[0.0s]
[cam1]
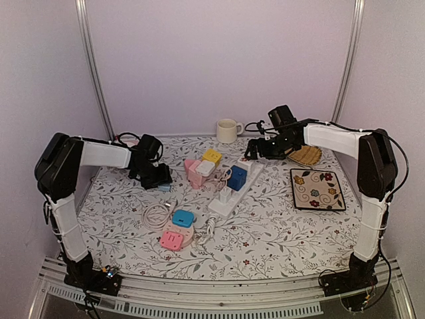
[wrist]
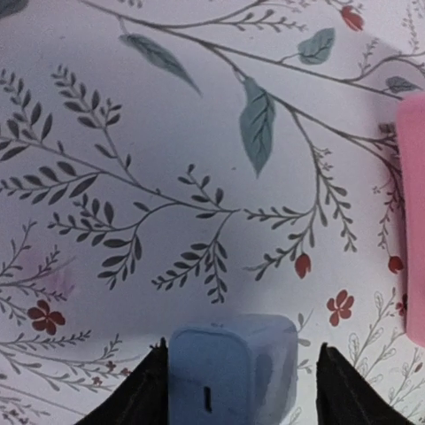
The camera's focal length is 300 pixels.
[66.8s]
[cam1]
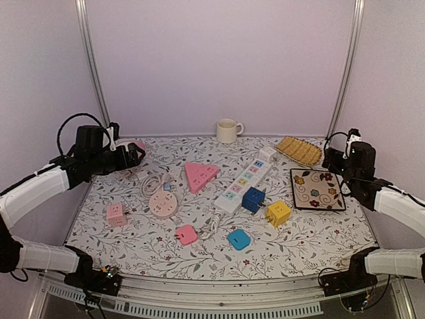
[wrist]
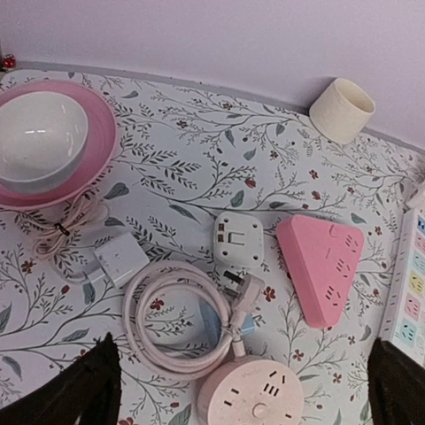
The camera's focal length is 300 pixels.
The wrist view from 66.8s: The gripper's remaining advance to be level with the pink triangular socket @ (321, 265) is 8.3 inches.
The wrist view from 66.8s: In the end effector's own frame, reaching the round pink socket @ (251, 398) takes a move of 0.2 inches right, 6.5 inches down and 2.9 inches forward.
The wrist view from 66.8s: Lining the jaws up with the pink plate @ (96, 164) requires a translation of 6.4 inches left and 0.1 inches up.
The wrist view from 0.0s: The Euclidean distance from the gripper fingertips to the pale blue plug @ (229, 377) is 0.7 inches.
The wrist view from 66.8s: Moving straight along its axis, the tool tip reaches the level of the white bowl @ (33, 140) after 8.6 inches.
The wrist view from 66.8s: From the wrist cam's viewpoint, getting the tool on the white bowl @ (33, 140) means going up.
